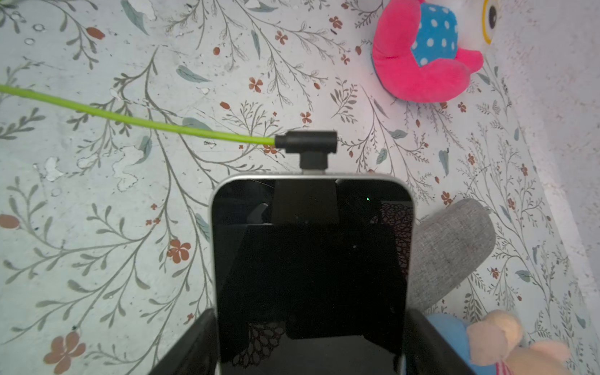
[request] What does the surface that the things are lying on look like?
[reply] It is a pale surface printed with leafy branches and small reddish-brown flowers.
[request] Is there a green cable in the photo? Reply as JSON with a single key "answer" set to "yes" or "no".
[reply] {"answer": "yes"}
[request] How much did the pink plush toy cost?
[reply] I can't tell the toy's price from the photo.
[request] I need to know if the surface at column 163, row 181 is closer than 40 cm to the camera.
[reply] yes
